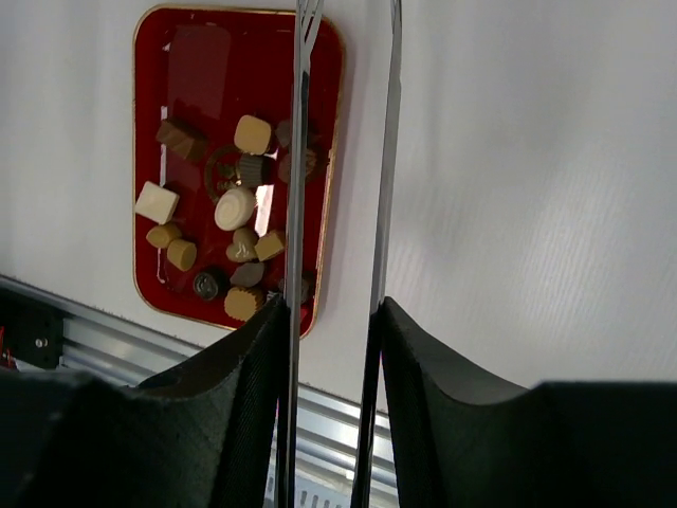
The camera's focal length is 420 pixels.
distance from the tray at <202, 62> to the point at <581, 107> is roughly 26.8 centimeters
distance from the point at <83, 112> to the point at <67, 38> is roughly 6.0 centimeters
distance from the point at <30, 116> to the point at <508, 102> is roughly 40.5 centimeters
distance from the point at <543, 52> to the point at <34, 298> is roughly 49.6 centimeters
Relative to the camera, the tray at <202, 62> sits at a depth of 31.4 centimeters.
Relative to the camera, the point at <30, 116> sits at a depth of 37.2 centimeters.
